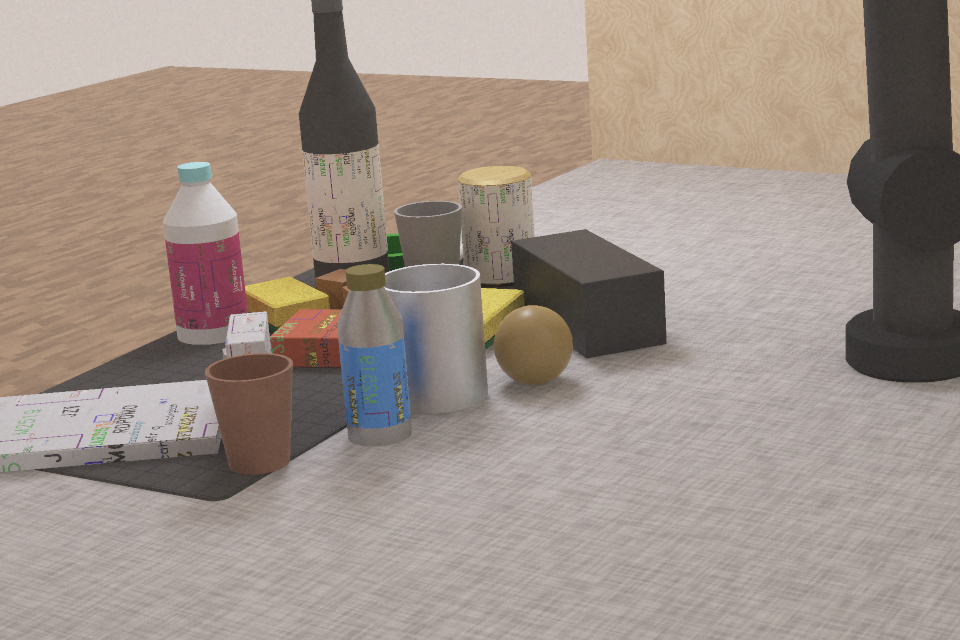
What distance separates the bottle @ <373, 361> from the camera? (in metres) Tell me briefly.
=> It's roughly 1.33 m from the lens.
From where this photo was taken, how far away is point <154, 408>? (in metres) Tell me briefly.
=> 1.42 m or so.
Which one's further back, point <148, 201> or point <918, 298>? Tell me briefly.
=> Point <148, 201>.
